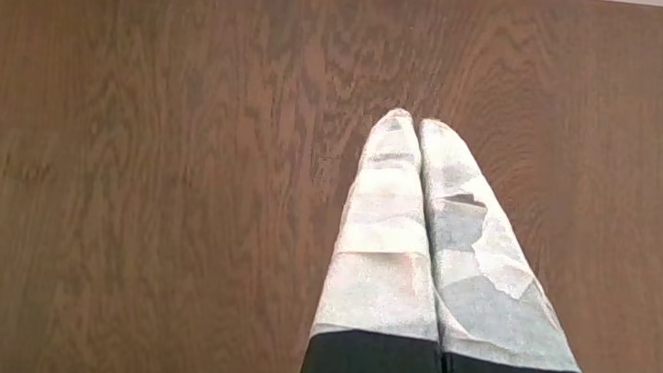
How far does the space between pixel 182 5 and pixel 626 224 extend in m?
0.550

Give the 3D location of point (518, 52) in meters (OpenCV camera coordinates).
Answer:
(0.211, -0.152, 0.657)

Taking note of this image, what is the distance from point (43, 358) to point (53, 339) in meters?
0.021

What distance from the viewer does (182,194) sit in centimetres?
64.3

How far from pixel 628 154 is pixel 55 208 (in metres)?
0.624

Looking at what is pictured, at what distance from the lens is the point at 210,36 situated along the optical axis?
66.9cm

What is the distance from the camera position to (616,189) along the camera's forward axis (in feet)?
2.090

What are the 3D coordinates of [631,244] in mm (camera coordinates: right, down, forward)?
(325, 63, 630)

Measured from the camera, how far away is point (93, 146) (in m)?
0.653

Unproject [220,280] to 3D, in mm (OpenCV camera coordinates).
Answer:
(-115, 98, 629)

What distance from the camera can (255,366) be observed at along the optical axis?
61.6 cm

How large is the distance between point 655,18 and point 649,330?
0.351 metres

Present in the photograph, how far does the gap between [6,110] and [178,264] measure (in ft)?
0.841

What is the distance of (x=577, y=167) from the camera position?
0.640 m

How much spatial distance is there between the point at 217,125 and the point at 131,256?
16.5 cm

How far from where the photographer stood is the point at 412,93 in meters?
0.654

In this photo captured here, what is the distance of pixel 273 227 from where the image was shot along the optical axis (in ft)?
2.090

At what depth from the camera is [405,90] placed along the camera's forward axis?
2.150 ft
